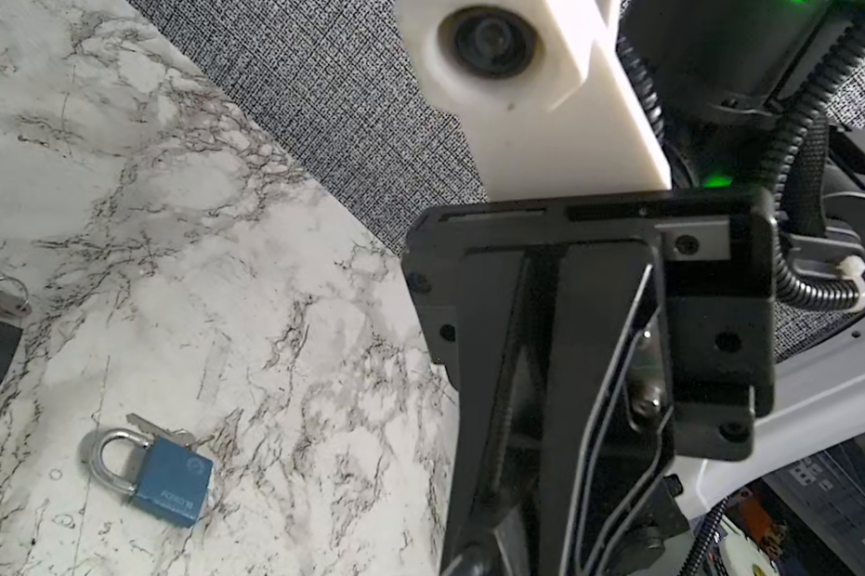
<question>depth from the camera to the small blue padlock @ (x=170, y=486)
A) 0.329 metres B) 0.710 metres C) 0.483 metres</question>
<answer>A) 0.329 metres</answer>
